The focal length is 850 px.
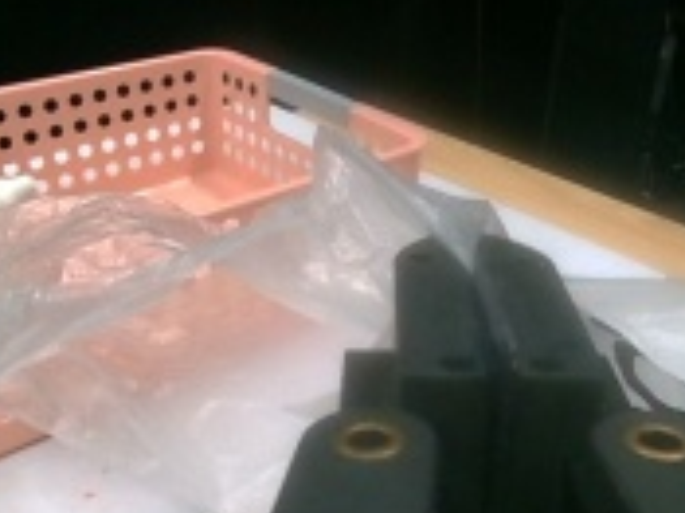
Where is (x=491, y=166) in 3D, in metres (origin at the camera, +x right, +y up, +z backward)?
(0.111, 0.067, -0.630)

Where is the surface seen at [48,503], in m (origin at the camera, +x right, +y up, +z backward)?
(-0.108, -0.092, -0.319)

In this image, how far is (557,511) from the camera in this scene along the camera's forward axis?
0.079m

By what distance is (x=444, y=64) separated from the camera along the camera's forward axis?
1.513 metres

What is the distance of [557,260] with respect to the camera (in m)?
0.476

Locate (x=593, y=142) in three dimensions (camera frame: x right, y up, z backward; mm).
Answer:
(506, 228, -1693)

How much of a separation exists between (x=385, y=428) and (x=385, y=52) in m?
1.455

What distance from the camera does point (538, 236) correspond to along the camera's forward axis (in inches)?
19.86

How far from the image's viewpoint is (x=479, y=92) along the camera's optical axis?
5.194 feet

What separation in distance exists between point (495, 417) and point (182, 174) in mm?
511

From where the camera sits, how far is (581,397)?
77 mm

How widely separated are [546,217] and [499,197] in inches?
1.64

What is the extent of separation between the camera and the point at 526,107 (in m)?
1.573

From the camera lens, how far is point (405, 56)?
146.6cm

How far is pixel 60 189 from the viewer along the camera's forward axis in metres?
0.523
